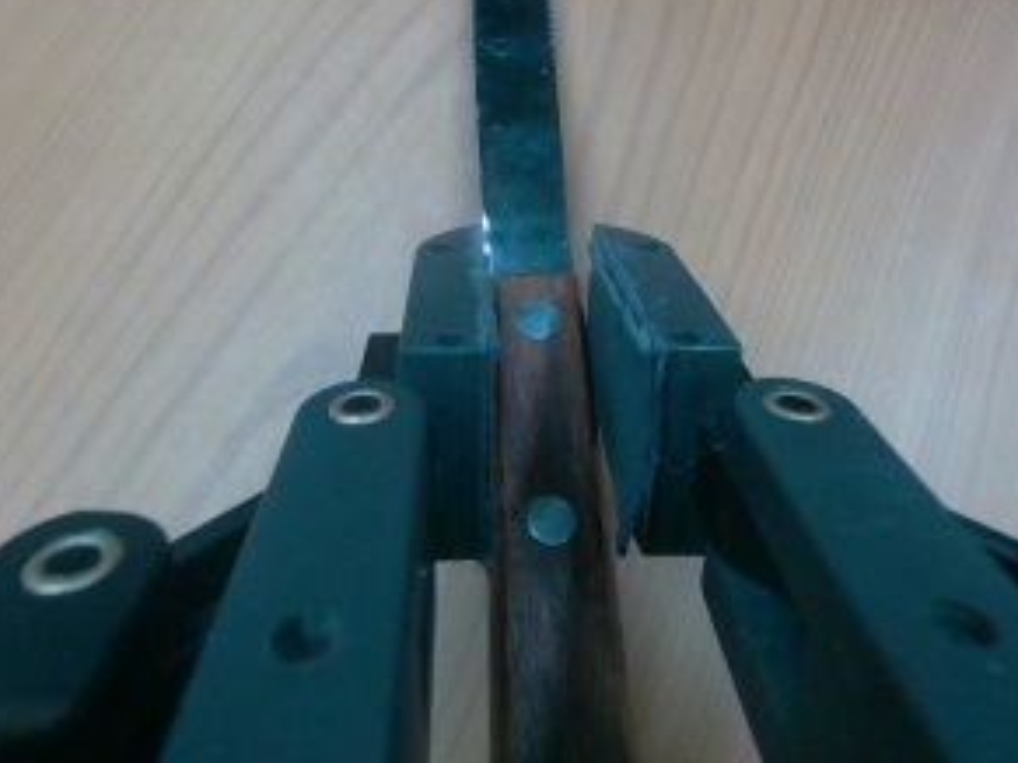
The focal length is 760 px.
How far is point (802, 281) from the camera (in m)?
0.121
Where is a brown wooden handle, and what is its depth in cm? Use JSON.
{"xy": [561, 719], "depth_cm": 7.6}
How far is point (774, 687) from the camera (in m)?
0.065
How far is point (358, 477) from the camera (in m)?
0.065
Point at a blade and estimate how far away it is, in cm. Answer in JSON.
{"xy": [526, 222], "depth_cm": 11.0}
